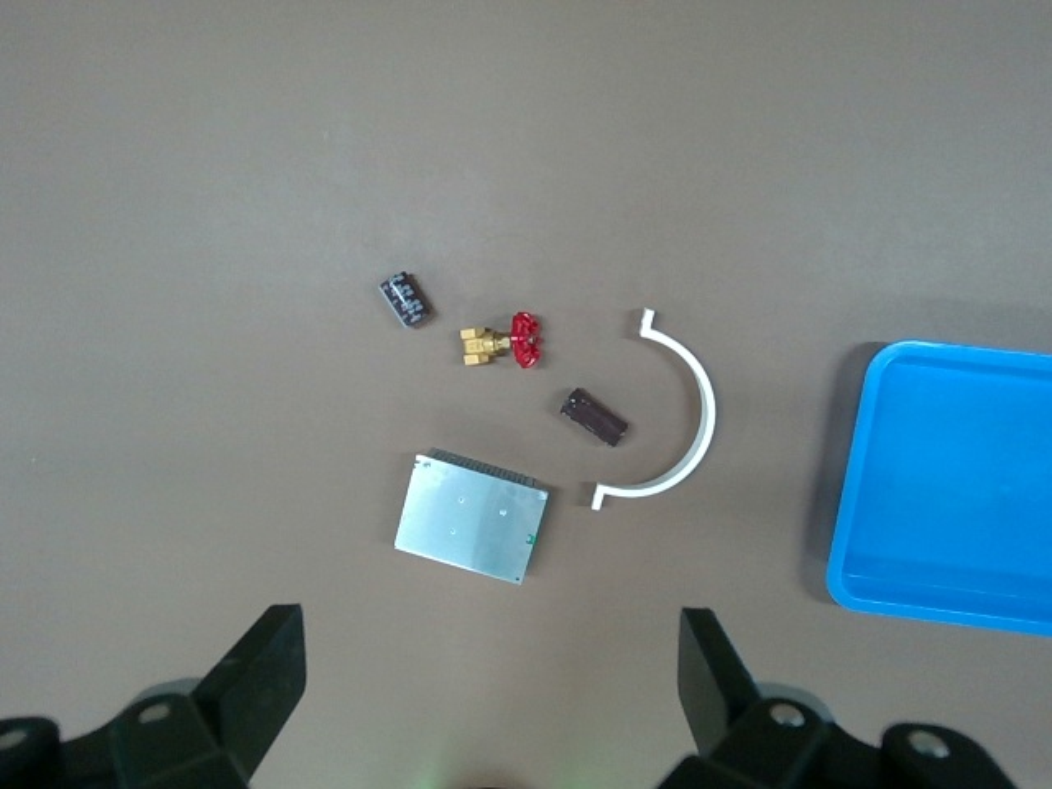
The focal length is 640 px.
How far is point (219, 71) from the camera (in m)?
0.594
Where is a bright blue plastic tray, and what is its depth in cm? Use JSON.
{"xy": [944, 521], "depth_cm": 61.8}
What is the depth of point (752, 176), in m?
0.582
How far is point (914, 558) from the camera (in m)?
0.626
